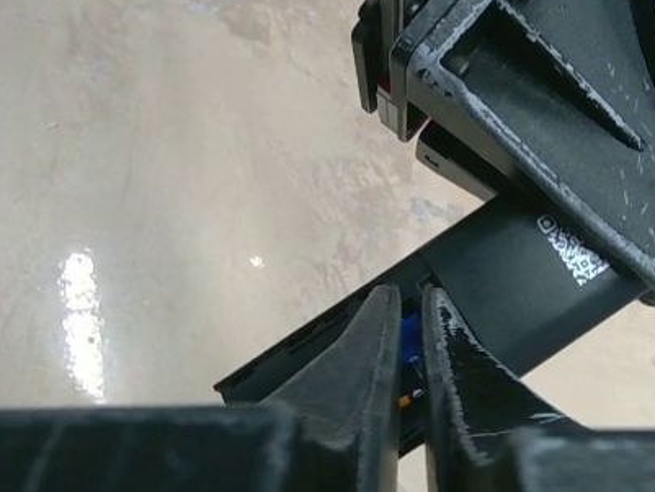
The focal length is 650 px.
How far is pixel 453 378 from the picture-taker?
0.295 feet

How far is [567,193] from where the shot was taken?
5.32 inches

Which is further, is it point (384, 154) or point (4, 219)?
point (384, 154)

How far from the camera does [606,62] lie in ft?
0.453

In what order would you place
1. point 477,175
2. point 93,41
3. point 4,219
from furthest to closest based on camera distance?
point 93,41 > point 4,219 > point 477,175

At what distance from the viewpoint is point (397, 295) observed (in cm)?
13.8

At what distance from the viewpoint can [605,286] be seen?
141mm

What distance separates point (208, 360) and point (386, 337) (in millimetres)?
314

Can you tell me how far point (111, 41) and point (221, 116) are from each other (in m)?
0.093

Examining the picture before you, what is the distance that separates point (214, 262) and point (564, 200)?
33.0 cm

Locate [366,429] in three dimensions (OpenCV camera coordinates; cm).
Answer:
(0.5, 2.0, 7.3)

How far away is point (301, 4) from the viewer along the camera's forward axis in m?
0.598

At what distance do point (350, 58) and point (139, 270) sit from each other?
0.956 feet

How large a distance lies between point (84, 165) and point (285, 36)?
0.223 metres

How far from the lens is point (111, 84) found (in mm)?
470

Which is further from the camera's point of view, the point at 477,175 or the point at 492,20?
the point at 477,175

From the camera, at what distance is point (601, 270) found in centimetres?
14.1

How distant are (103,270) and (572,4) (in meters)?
0.334

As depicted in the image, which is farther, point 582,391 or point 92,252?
point 582,391

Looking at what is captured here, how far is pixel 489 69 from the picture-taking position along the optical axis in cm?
14.1

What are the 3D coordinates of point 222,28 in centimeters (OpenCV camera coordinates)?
(-8.5, -18.0, 54.0)

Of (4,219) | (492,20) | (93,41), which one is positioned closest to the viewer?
(492,20)

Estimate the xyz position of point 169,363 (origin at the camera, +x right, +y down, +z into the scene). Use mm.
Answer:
(-92, 69, 397)
